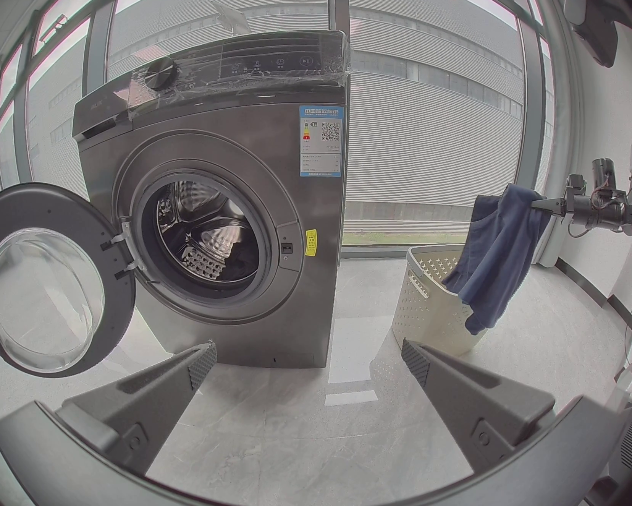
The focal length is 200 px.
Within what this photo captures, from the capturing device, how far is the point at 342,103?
25.2 centimetres

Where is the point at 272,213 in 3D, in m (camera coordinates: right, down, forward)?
(-0.078, -0.071, 0.345)

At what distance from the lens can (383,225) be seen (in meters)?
1.244

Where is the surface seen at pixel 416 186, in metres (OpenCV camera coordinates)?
(0.628, -0.406, 1.125)

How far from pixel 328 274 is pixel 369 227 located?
92.2cm

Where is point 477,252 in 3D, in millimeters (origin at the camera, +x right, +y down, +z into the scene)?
(379, 3, 392)

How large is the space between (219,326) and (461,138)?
5.161 feet

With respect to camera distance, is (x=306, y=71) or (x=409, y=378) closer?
(x=306, y=71)

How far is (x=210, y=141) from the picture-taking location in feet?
0.885

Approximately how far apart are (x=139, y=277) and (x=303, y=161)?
508 millimetres

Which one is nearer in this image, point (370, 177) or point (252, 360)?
point (252, 360)

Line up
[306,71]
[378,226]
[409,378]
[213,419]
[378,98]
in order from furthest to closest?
[378,226], [378,98], [409,378], [213,419], [306,71]

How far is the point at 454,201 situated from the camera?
3.896 feet

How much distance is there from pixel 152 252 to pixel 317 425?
63.6 centimetres

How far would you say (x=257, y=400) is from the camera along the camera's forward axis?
51.0cm

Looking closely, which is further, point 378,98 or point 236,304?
point 378,98

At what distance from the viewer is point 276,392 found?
0.540 metres

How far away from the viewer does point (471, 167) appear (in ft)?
3.506

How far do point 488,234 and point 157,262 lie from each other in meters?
0.787

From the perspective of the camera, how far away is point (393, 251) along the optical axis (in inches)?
49.21

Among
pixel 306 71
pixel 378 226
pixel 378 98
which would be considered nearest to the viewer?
pixel 306 71

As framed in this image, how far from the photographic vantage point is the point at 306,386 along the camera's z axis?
565 mm

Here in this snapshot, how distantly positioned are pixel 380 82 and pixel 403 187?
0.613 m
